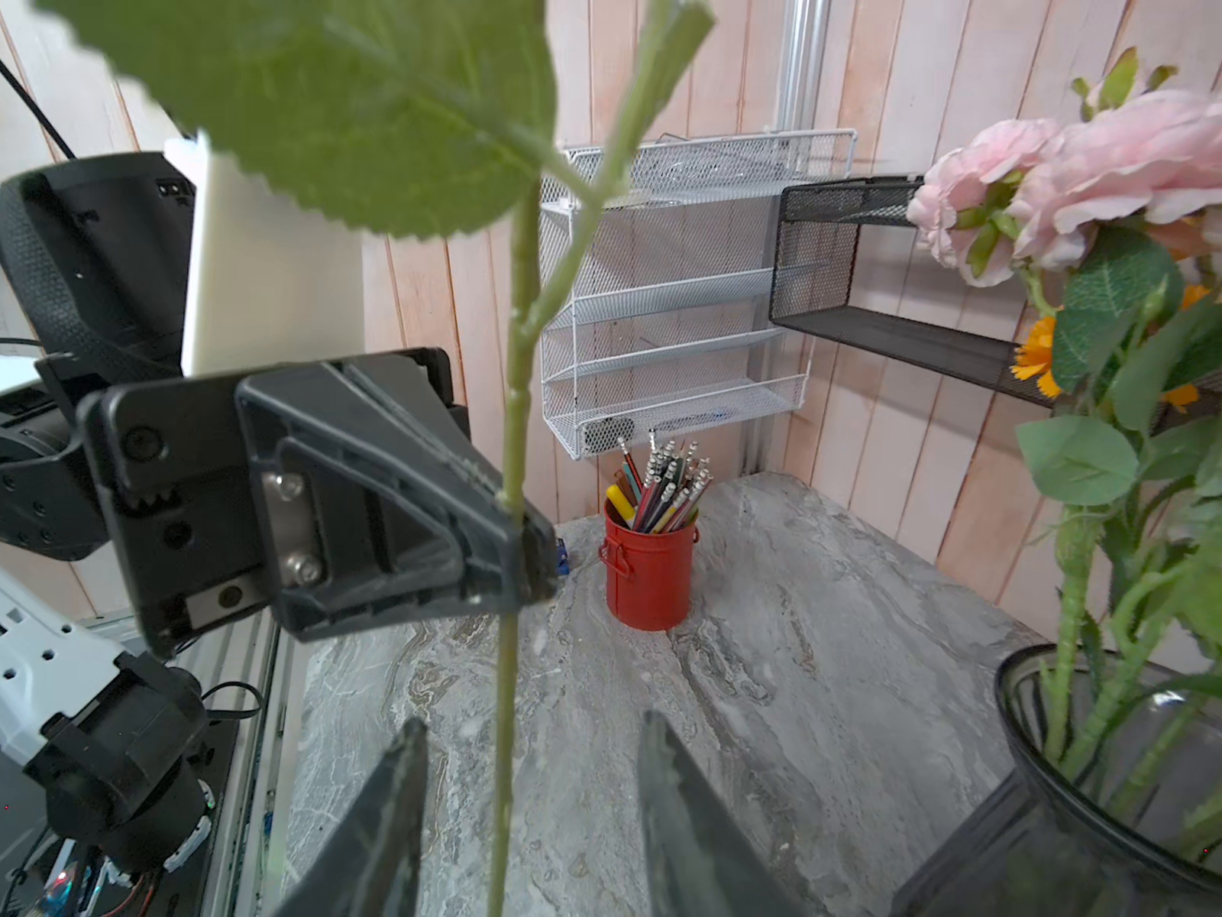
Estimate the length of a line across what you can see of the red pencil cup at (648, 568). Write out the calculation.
Actual size ≈ 8.9 cm
Endpoints: (604, 563), (690, 574)
Apparent size = √((690 − 604)² + (574 − 563)²) = 87 px
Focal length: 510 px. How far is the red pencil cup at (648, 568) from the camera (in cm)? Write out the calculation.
Depth = focal length × actual size / apparent size = 510 × 8.9 / 87 = 52.2 cm
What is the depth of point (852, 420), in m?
0.674
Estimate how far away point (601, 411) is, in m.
0.635
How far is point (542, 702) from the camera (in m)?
0.482
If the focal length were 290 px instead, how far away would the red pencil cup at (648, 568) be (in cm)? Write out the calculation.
Depth = focal length × actual size / apparent size = 290 × 8.9 / 87 = 29.7 cm
